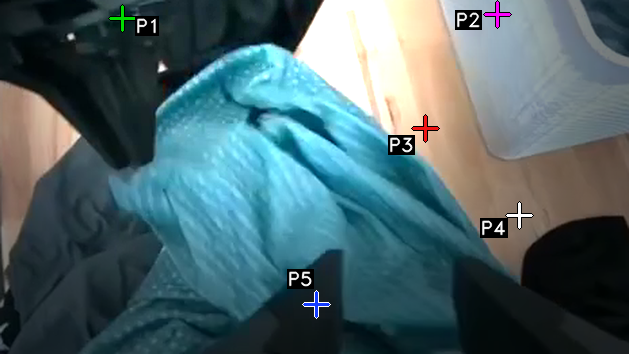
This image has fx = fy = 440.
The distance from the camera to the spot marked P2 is 287mm.
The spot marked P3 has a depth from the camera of 413mm.
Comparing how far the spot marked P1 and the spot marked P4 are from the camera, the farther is the spot marked P4.
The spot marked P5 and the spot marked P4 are 358mm apart.
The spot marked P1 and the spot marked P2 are 227mm apart.
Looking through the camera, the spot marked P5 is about 76mm away.
